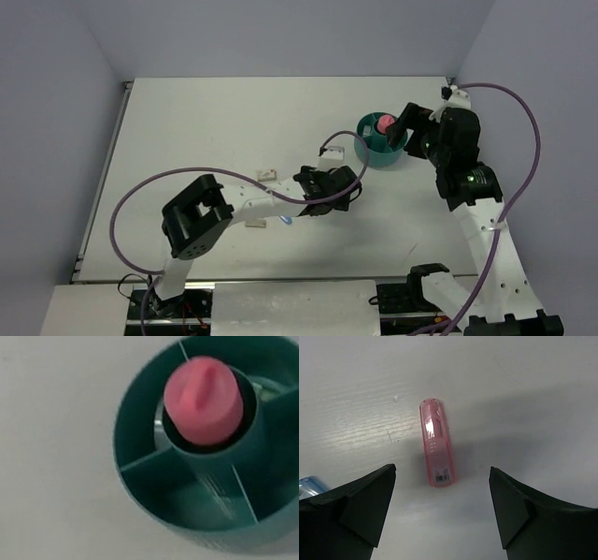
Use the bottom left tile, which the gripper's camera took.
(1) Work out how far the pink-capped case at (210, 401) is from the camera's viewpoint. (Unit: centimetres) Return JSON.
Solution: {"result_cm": 27.3}
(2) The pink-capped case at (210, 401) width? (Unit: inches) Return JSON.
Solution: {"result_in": 1.7}
